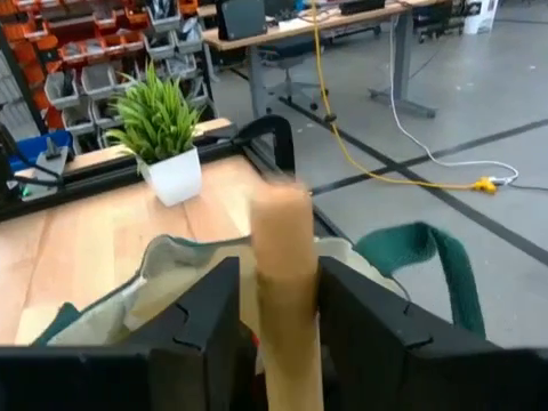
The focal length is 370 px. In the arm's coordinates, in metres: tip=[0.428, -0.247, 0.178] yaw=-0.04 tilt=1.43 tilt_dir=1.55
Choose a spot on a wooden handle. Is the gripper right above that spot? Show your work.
Wooden handle: at (282, 274)
Spot straight below the gripper: (276, 269)
Offset right in the image ≈ 0.002 m
Offset up in the image ≈ -0.013 m
Image right, in the arm's axes = (cos(yaw), sin(yaw)) = (cos(-0.04), sin(-0.04)) = (0.999, -0.040)
Image up, in the arm's axes = (-sin(yaw), cos(yaw)) = (0.040, 0.999)
Move = offset right * image right + offset up * image up = 0.002 * (0.999, -0.040) + (-0.013) * (0.040, 0.999) = (0.001, -0.013) m
Target = tip + move = (0.428, -0.247) + (0.001, -0.013) = (0.429, -0.260) m
Length of the move = sqrt(0.001^2 + (-0.013)^2) = 0.013 m
Lined up (within 0.02 m)? 0.013 < 0.02, so yes
